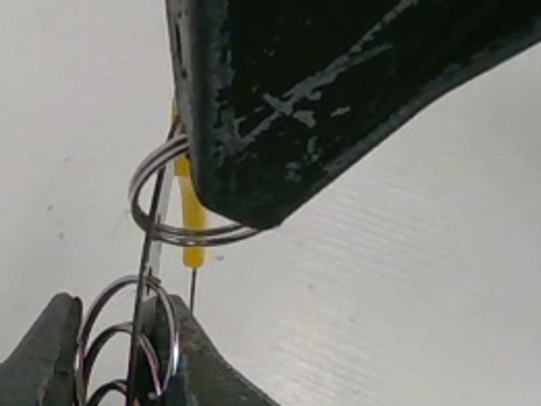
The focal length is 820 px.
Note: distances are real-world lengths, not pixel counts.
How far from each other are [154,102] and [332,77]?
0.35 metres

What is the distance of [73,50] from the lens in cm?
44.0

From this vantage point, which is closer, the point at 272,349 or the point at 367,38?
the point at 367,38

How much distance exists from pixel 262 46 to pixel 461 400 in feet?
1.02

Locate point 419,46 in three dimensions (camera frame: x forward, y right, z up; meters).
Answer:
(0.092, 0.016, 0.017)

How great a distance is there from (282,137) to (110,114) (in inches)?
13.35

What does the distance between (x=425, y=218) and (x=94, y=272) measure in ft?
0.53

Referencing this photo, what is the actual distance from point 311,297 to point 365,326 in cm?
2.7

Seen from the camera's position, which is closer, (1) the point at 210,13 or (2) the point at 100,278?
(1) the point at 210,13

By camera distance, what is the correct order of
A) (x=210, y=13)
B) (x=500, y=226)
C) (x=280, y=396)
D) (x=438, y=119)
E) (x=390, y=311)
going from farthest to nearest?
(x=438, y=119) > (x=500, y=226) > (x=390, y=311) > (x=280, y=396) > (x=210, y=13)

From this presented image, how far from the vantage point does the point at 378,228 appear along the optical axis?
15.93 inches

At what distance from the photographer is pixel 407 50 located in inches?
3.62

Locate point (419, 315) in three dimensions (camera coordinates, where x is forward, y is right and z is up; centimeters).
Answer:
(38.5, 6.6, -5.1)

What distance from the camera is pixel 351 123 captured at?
97mm

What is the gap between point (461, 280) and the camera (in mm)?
395

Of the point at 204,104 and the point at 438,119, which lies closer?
the point at 204,104

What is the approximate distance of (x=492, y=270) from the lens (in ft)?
1.31

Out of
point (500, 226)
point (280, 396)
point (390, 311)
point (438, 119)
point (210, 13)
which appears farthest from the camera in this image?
point (438, 119)

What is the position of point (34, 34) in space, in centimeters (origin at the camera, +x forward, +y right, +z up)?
(44.4, -13.2, 9.5)

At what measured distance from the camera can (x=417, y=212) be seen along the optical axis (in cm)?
41.1

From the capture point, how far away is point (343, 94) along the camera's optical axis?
0.308 feet

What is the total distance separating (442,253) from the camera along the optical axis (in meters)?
0.40

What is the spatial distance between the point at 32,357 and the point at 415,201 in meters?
0.33
